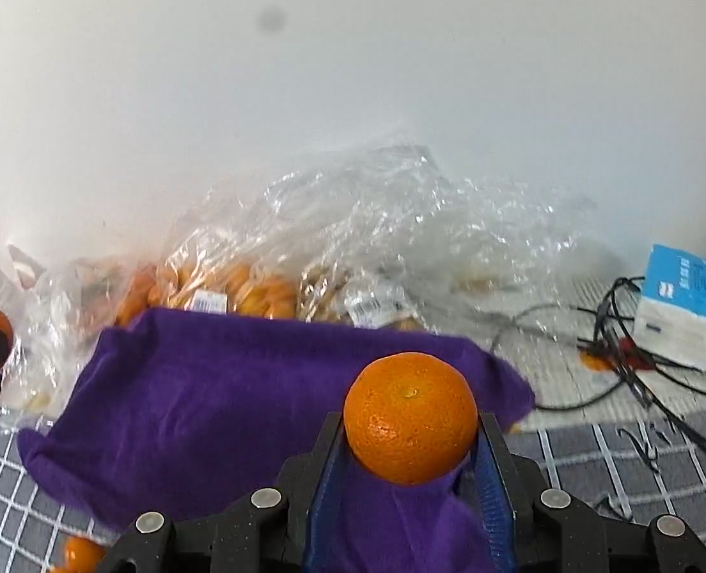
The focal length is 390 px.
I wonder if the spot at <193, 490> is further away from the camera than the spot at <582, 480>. Yes.
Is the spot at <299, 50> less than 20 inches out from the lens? Yes.
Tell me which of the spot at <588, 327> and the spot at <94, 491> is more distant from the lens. spot at <588, 327>
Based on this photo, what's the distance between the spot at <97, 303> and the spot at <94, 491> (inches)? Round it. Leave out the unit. 10
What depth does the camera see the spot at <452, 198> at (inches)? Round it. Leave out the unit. 13
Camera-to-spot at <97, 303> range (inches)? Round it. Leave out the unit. 15
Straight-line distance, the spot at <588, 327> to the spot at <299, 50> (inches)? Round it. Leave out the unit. 16
